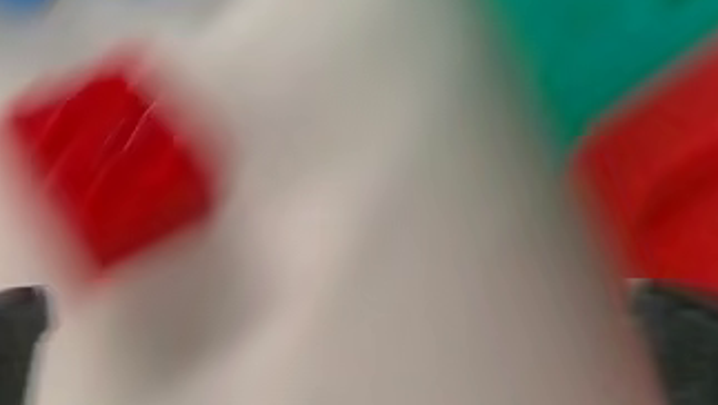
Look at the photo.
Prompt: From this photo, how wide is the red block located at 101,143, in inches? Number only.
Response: 1.1

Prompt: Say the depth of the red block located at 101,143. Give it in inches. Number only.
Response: 6.1

